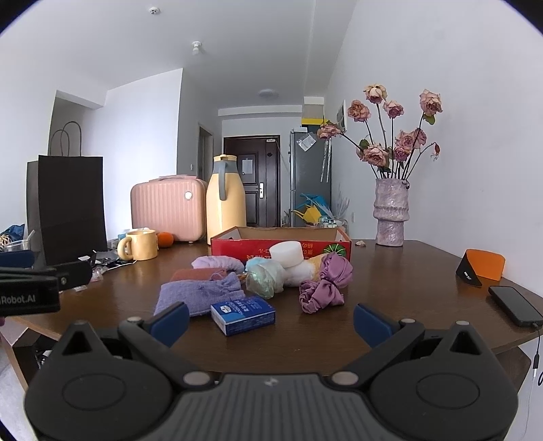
how much further is pixel (399, 112) than the blue packet @ (243, 314) from the cam
A rough figure will do.
31 cm.
camera to the scrunchie @ (324, 285) distance pls
A rough figure will do.
38 cm.
How do pixel (463, 311) and pixel (361, 197) compare, which is closer to the camera?
Pixel (463, 311).
Compute the depth of pixel (456, 95) in camera coordinates. A rough figure will do.
56 cm.
Which of pixel (377, 128) and pixel (426, 143) is the camera farther from?
Pixel (377, 128).
Work out how far pixel (428, 141) is from the camera's viewpoint. A rough figure will do.
83 cm.
How far is it from the blue packet @ (243, 314) over to the scrunchie @ (324, 285)? A rough figure will do.
14 cm.
